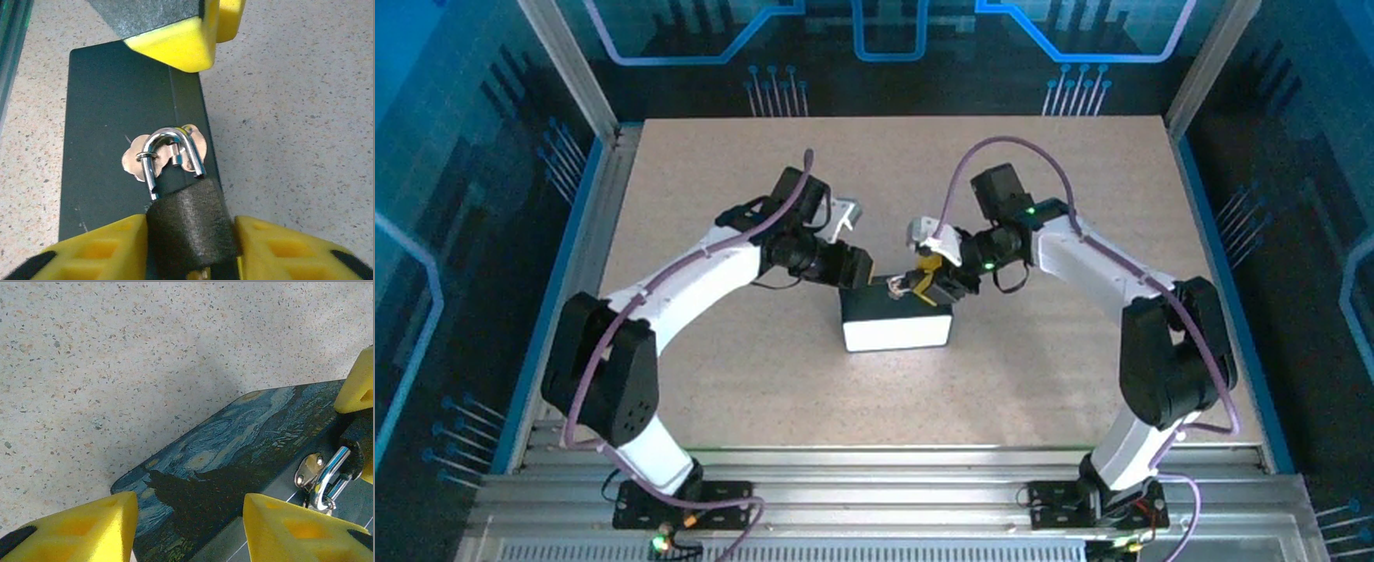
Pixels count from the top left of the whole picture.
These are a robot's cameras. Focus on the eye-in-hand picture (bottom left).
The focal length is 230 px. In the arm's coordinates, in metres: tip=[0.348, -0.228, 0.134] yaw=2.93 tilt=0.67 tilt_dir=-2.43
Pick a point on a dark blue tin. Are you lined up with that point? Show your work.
Dark blue tin: pixel (233, 458)
Going straight down, the gripper lands at: (134, 466)
Error right in the image ≈ 0.039 m
Error up in the image ≈ 0.014 m
Image right, in the arm's axes = (cos(yaw), sin(yaw)) = (cos(2.93), sin(2.93)) = (-0.978, 0.210)
Image up, in the arm's axes = (-sin(yaw), cos(yaw)) = (-0.210, -0.978)
Move = error right · image right + error up · image up = 0.039 · (-0.978, 0.210) + 0.014 · (-0.210, -0.978) = (-0.041, -0.006) m
Target = tip + move = (0.348, -0.228) + (-0.041, -0.006) = (0.307, -0.234) m
Length of the move = √((-0.041)² + (-0.006)²) = 0.041 m
Lined up (within 0.02 m)? 0.041 ≥ 0.02, so no
